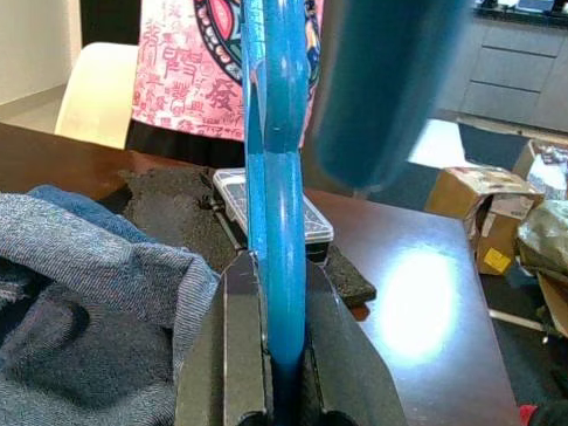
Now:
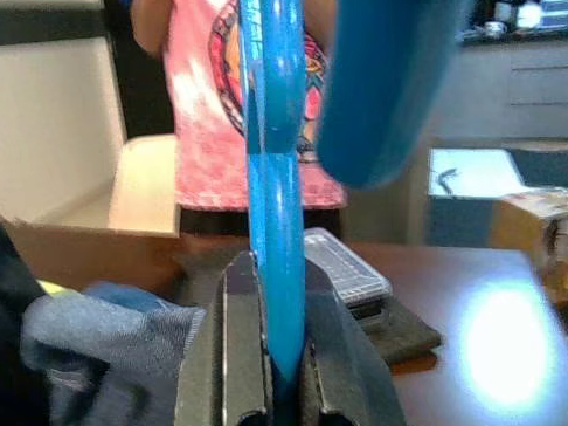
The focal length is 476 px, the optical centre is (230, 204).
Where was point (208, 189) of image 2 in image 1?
[167, 109]
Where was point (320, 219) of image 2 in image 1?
hidden
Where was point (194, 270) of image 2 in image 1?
[141, 191]
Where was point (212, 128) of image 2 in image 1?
[182, 44]
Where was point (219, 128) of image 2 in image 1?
[190, 45]
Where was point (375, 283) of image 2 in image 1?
[322, 231]
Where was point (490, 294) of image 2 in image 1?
[425, 257]
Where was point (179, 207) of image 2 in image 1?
[133, 123]
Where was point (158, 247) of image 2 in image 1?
[105, 162]
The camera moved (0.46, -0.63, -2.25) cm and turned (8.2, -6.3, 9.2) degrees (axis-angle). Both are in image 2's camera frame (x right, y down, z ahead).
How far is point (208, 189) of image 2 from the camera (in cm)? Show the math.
Match in image 1: (167, 109)
Lens distortion: small
Without the rotation = (167, 109) rotated by (-8.2, 6.3, -9.2) degrees = (212, 185)
Shift in x = 212 - 208 = 4 px, too small to triangulate
Depth ≈ 84.2 cm
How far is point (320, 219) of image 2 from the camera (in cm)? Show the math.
Match in image 1: hidden, so can't triangulate
Depth ≈ 85.5 cm
